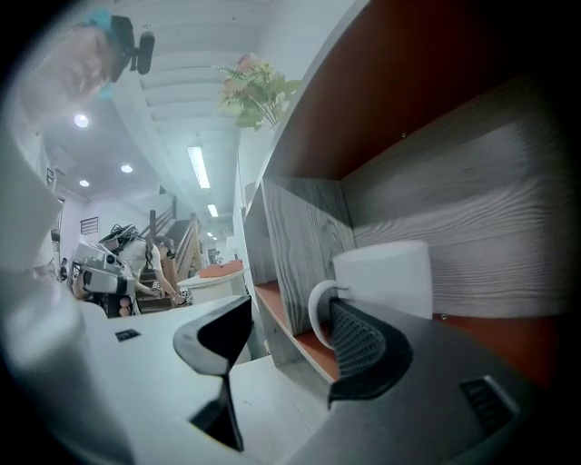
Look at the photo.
Query: More than 10 cm between the camera and the upright divider near [300, 264]? Reply YES or NO.
Result: YES
Query: Let me check the distance from the upright divider near [300, 264] to the spot at [291, 354]. [cm] Leave out the unit.
Result: 50
Query: Depth reading at the spot at [291, 354]? [cm] Leave out the unit.
Result: 42
Query: Is the distance from the camera to the spot at [324, 349] greater than the distance to the spot at [345, 183]? Reply YES or NO.
Result: NO
Query: Tell me the distance from the viewpoint to the spot at [369, 236]. [cm] Leave out the unit.
Result: 19
Query: Would you say the spot at [274, 164] is behind the spot at [355, 120], depth-wise, from the camera's view? Reply YES or NO.
Result: YES
Query: Estimate the distance that separates the spot at [216, 148] and the spot at [345, 183]. [cm] Leave out the unit.
Result: 280
Query: Distance between the spot at [355, 120] and the spot at [369, 236] please
[cm] Leave out the unit.
Result: 16
